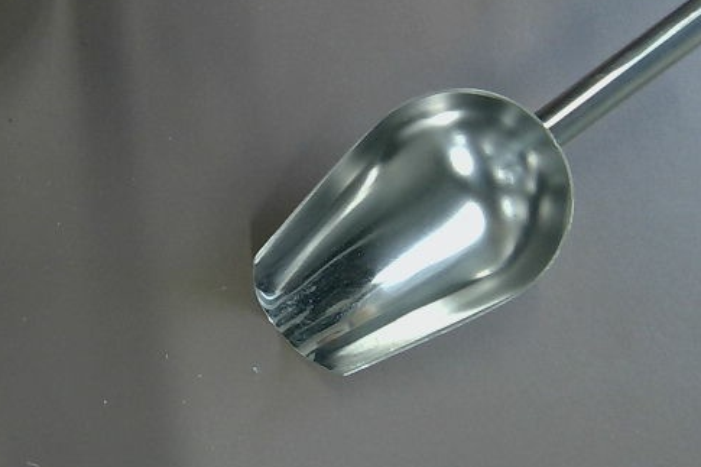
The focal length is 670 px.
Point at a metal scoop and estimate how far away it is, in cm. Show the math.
Position in the image: (443, 213)
Endpoints: (466, 90), (550, 263)
Span in pixels = sqrt((550 - 466)**2 + (263 - 90)**2) = 192 px
Actual span ~ 8.4 cm
Distance from the camera = focal length * actual span / span in pixels = 670 * 8.4 / 192 = 29.3 cm
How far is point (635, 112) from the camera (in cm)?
32.9
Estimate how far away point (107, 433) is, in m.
0.33
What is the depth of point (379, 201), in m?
0.31
